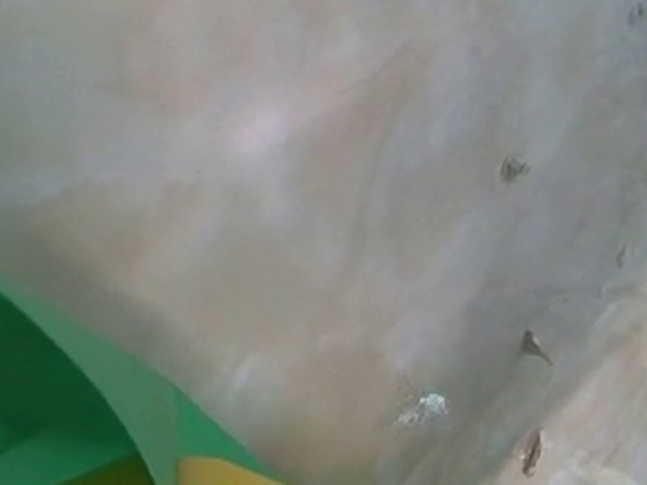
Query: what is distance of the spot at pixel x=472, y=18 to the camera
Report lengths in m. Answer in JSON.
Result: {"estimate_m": 0.153}
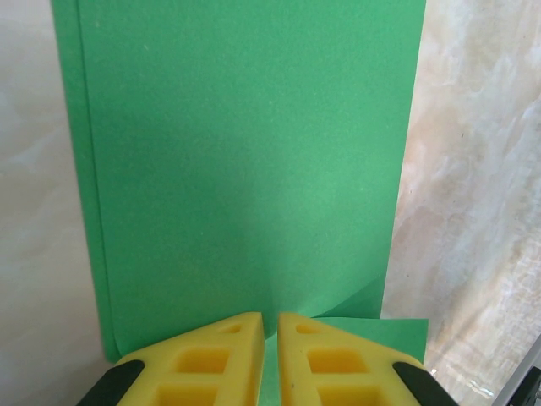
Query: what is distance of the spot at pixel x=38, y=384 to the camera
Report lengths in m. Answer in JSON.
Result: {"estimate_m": 0.062}
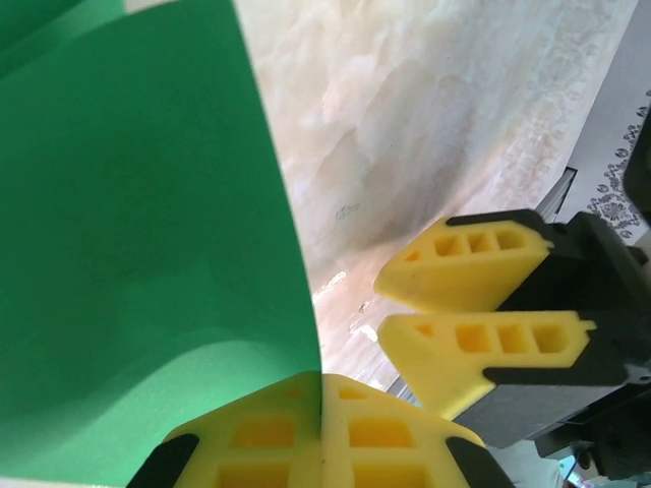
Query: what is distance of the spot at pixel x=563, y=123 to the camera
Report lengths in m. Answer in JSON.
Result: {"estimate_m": 0.371}
